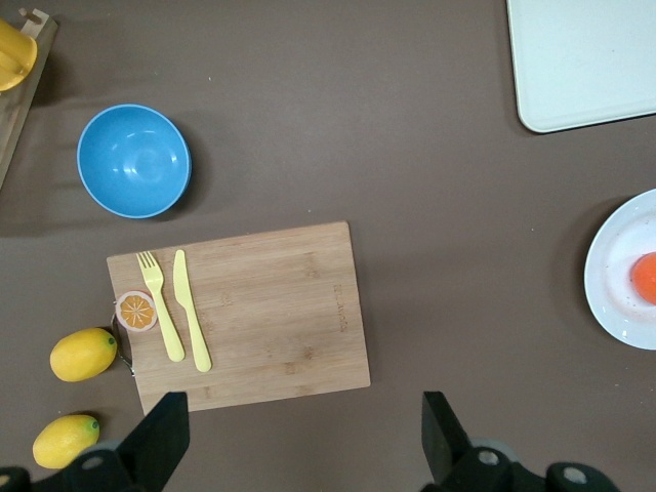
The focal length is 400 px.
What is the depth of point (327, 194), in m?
0.535
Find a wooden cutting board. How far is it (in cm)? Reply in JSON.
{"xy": [277, 299], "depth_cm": 54.3}
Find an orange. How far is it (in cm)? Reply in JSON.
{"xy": [135, 306], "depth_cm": 53.8}
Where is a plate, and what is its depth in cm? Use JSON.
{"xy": [625, 238], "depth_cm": 53.9}
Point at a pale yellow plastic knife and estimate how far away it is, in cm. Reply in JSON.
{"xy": [180, 277], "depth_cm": 53.4}
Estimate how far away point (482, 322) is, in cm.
56.4
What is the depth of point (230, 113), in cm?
51.8
